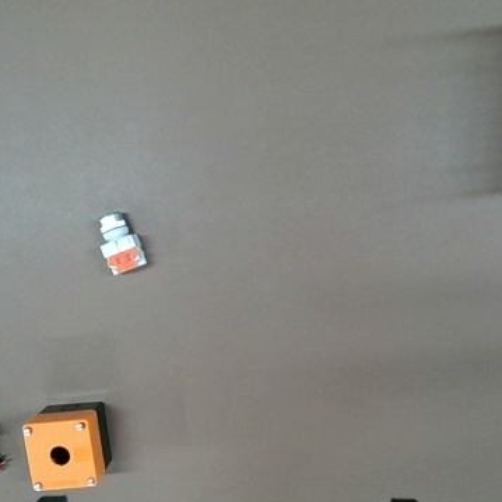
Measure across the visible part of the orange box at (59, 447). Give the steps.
Physical span: about 8.5 cm
Edges: (27, 452), (107, 441)
Span in pixels = sqrt((107 - 27)^2 + (452 - 441)^2) = 81 px
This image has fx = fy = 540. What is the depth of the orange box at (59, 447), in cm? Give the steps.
Depth = focal length * physical span / span in pixels = 540 * 8.5 / 81 = 56.7 cm
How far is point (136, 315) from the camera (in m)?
0.618
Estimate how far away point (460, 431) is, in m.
0.646
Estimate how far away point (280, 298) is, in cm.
61.6
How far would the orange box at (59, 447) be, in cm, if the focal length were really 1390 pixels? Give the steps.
Depth = focal length * physical span / span in pixels = 1390 * 8.5 / 81 = 145.9 cm
